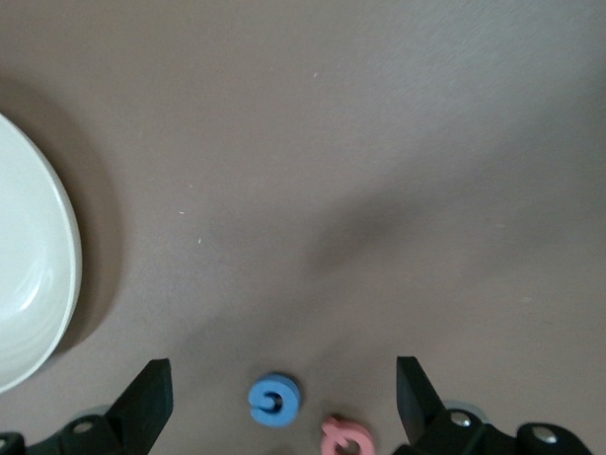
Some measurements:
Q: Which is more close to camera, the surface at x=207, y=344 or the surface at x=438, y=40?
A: The surface at x=438, y=40
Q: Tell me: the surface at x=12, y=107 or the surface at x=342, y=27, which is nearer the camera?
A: The surface at x=342, y=27
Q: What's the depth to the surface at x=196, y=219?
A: About 23 centimeters
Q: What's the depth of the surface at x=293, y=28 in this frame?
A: About 21 centimeters
